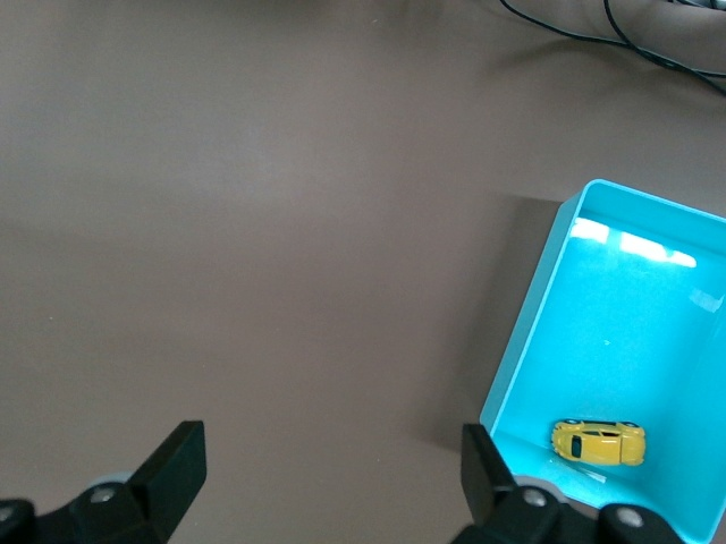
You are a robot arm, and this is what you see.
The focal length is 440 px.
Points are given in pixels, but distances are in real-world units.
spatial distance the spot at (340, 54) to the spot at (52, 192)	17.7 in.
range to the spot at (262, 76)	22.9 in.
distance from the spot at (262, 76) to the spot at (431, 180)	10.4 in.
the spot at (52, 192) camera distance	24.4 in.
